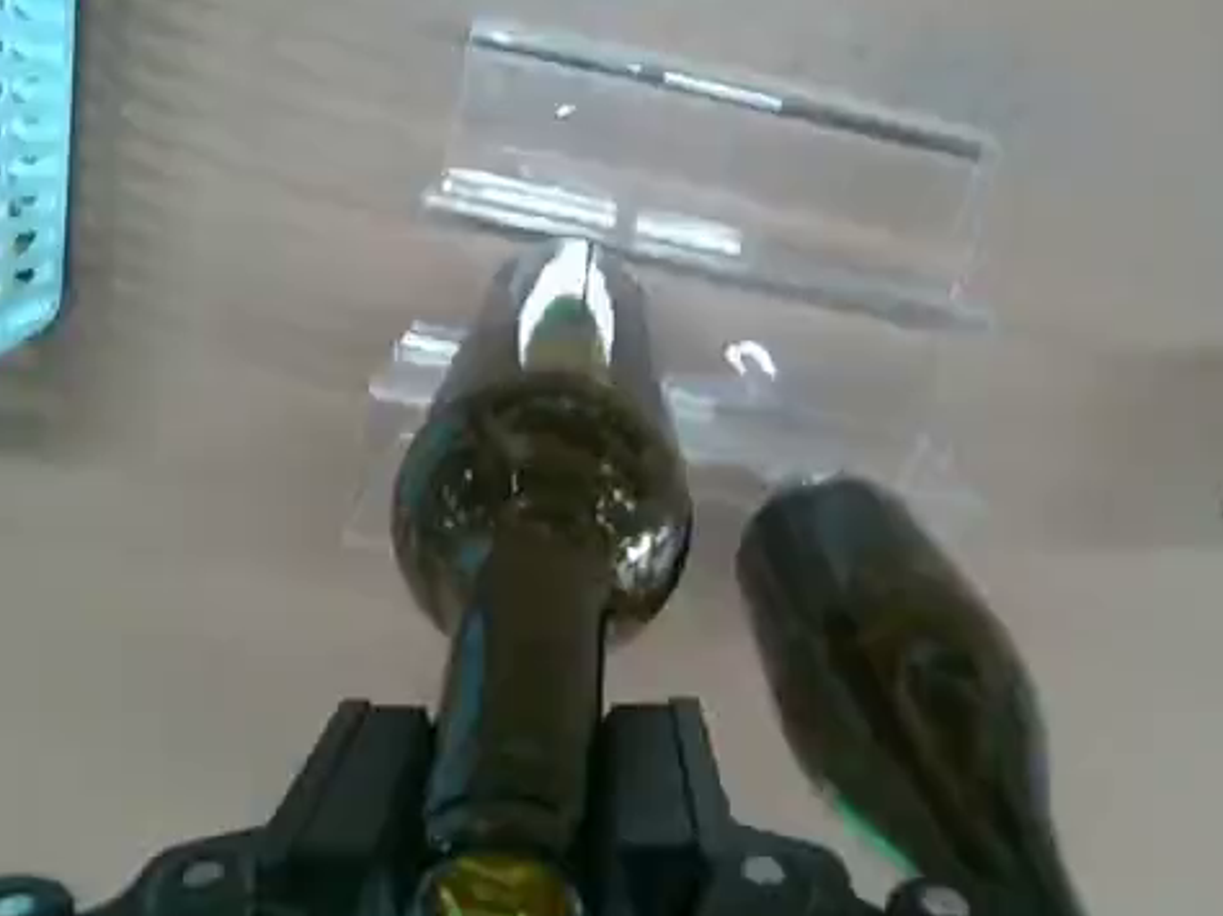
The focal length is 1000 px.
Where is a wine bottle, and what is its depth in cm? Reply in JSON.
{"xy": [899, 682], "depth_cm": 31.6}
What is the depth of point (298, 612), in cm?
62.9
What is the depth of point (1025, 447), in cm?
59.9
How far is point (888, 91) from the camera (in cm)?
54.0
